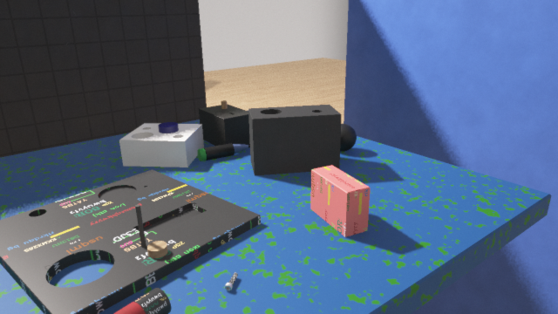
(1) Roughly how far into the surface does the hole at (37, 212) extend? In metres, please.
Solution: 0.006 m.
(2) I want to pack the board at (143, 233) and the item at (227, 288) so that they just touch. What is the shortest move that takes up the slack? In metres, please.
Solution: 0.046 m.
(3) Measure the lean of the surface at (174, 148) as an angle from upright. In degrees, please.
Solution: 0°.
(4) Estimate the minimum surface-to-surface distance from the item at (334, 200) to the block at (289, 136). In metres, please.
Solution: 0.101 m.
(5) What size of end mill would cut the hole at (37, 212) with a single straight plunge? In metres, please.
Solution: 0.017 m.
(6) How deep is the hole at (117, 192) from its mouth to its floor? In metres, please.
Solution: 0.003 m.
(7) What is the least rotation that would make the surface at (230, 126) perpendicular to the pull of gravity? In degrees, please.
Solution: 90°.
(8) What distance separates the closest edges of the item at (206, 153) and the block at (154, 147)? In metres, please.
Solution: 0.006 m.
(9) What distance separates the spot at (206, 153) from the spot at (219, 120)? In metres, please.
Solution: 0.069 m.
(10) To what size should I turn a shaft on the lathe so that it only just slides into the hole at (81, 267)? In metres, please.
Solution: 0.053 m.
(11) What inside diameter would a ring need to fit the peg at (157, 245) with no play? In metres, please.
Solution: 0.017 m.
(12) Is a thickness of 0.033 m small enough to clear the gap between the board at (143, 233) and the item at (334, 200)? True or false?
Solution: True.
